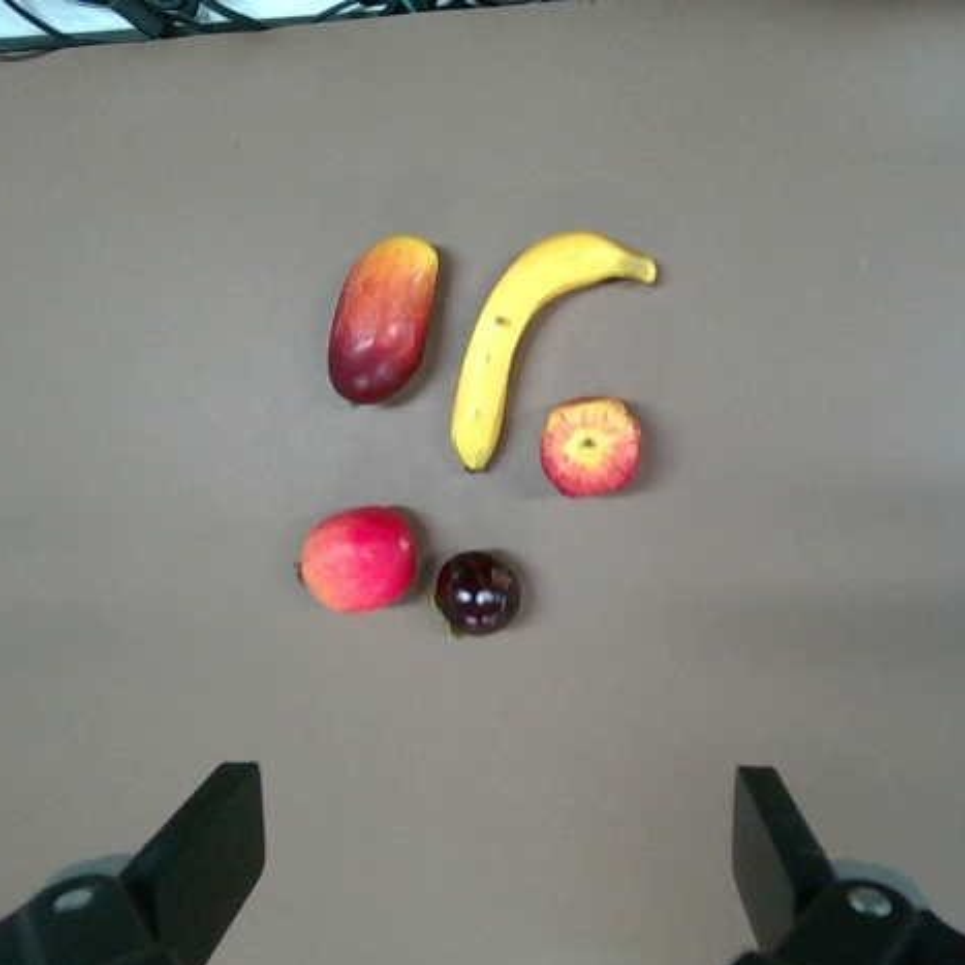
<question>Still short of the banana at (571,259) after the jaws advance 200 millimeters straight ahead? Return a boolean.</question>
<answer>true</answer>
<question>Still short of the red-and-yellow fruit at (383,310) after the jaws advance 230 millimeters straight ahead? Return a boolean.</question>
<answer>true</answer>
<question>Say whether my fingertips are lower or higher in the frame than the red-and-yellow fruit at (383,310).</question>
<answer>In the frame, the fingertips appear lower than the red-and-yellow fruit at (383,310).</answer>
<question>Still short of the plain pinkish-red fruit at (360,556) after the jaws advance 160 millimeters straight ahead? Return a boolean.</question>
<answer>true</answer>
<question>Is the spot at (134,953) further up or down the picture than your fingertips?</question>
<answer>In the picture, the spot at (134,953) appears further down.</answer>
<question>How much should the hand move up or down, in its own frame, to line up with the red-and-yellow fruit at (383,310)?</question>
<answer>Move 0.159 meters up.</answer>
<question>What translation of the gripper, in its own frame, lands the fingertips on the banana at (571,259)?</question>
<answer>It's 0.025 meters right, 0.194 meters up and 0.395 meters forward.</answer>
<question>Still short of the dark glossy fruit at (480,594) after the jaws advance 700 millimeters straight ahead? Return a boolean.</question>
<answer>false</answer>
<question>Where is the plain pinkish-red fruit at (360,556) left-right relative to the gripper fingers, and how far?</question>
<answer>0.118 meters left, roughly.</answer>
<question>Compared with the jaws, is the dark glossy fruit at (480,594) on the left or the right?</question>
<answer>Confirmed: left.</answer>
